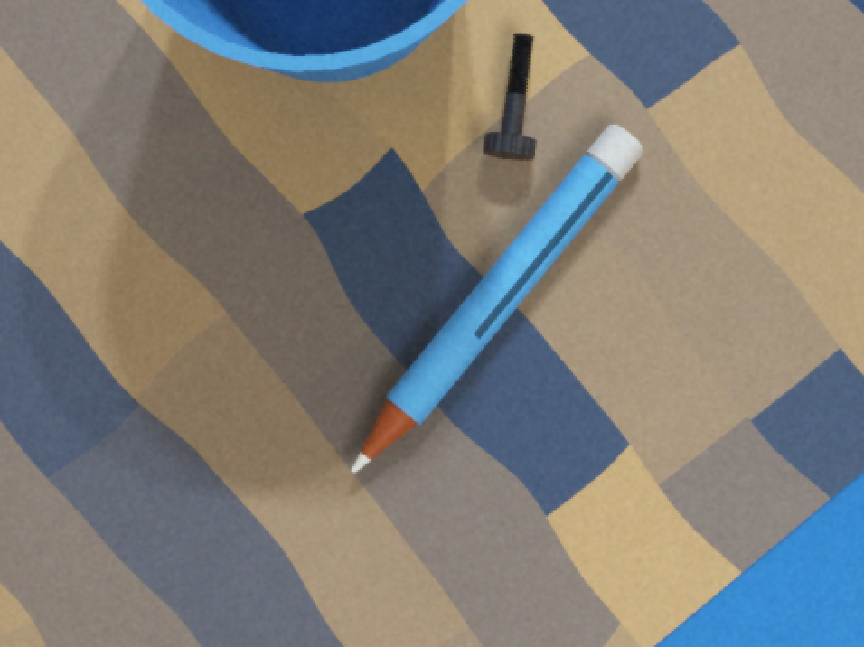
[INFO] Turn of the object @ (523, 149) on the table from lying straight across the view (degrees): 83°
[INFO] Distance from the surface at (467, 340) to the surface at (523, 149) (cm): 4.6 cm
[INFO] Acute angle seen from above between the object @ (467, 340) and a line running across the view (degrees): 51°
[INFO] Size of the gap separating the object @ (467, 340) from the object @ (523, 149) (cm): 0.8 cm
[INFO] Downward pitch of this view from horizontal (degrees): 86°
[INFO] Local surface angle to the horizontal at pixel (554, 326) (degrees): 0°
